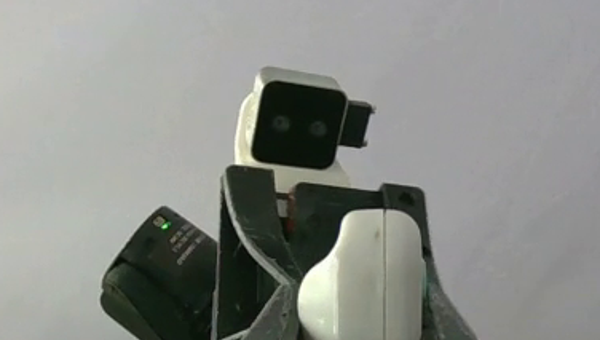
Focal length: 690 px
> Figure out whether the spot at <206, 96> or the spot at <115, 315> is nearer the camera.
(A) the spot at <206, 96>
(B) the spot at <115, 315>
B
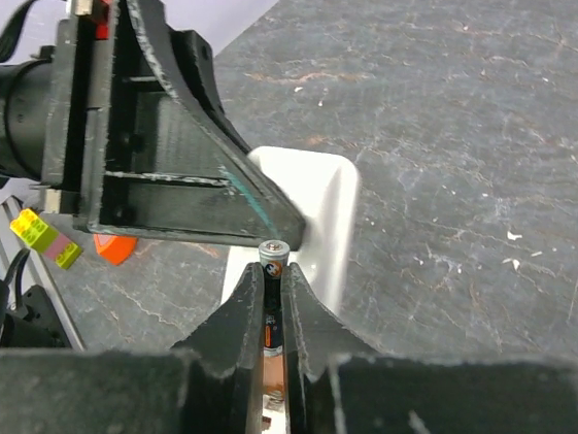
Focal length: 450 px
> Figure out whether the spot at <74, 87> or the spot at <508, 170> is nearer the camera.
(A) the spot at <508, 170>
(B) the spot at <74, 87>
B
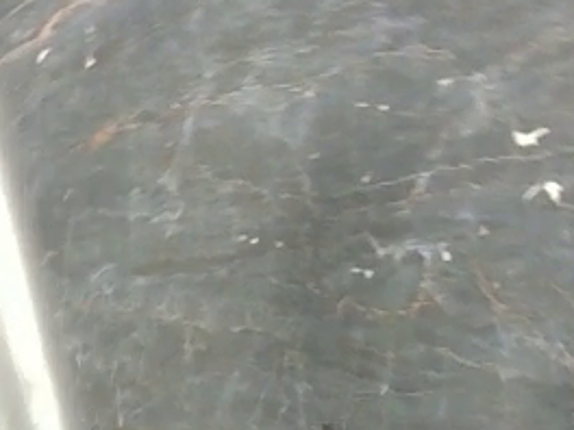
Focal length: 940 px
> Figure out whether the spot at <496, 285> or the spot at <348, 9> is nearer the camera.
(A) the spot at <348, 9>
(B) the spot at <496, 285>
B
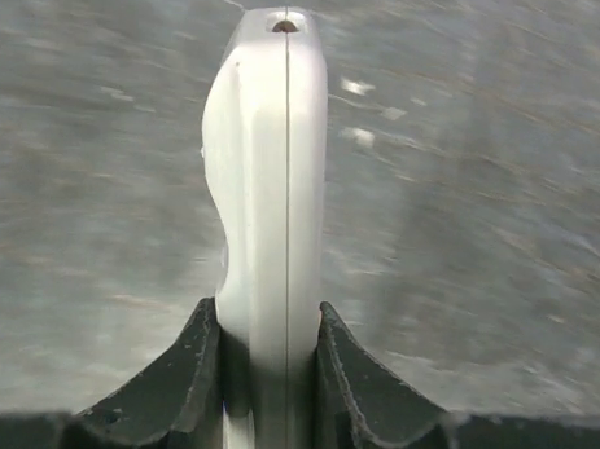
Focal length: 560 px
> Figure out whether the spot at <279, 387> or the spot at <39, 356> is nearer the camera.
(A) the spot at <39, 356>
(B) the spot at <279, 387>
B
